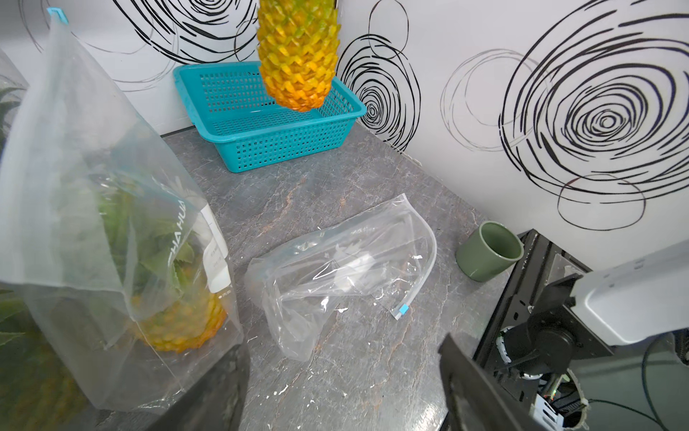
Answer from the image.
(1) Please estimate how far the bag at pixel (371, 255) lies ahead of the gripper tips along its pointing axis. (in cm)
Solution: 30.6 cm
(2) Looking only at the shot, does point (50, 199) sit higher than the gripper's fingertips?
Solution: yep
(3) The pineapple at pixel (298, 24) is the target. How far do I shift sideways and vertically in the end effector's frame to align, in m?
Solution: 0.047 m to the left, 0.145 m up
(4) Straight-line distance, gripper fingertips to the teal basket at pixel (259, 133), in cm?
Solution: 41.5 cm
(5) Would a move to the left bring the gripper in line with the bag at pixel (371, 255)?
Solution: nope
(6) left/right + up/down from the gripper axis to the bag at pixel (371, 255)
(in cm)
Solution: 5.5 cm to the right, 17.1 cm down
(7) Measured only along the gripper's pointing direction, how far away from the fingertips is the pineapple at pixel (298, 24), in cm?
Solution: 25.6 cm
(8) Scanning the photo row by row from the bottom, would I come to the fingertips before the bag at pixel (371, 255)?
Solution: yep
